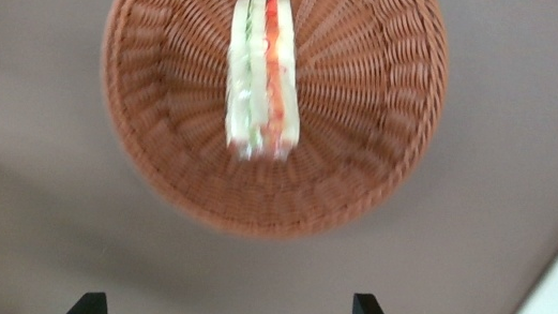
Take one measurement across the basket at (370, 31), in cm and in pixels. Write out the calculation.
Physical span ≈ 28.9 cm
Edge pixels: (104, 70), (446, 70)
Span in pixels = 446 − 104 = 342 px
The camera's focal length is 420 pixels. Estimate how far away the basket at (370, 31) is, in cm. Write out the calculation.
Distance from the camera = focal length × physical span ÷ span in pixels = 420 × 28.9 ÷ 342 = 35.5 cm
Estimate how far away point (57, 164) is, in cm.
45.6
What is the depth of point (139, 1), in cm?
34.7
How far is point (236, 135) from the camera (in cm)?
29.4
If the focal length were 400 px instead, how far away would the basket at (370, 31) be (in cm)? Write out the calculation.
Distance from the camera = focal length × physical span ÷ span in pixels = 400 × 28.9 ÷ 342 = 33.8 cm
